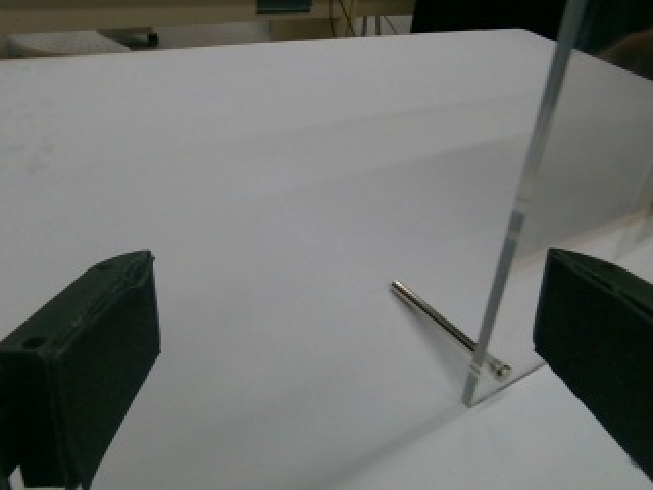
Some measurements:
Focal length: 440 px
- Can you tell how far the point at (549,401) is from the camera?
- 0.197 meters
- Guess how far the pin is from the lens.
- 0.219 meters
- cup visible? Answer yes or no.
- no
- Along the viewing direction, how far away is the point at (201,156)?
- 0.302 meters
